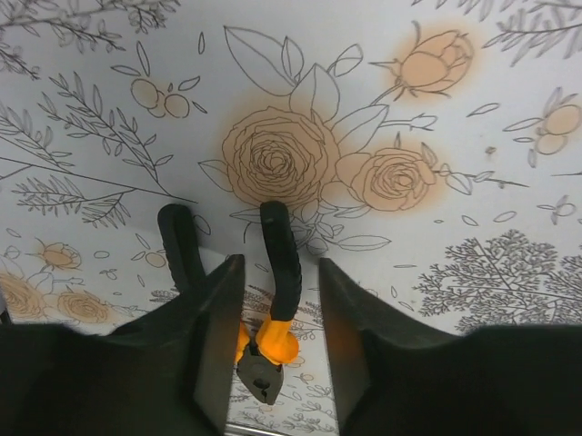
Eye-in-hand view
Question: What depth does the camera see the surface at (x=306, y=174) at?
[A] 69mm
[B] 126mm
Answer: B

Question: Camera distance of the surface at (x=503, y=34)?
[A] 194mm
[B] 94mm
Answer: B

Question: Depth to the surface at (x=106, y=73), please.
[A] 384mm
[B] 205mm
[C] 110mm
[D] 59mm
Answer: C

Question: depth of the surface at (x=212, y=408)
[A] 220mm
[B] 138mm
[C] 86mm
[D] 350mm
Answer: C

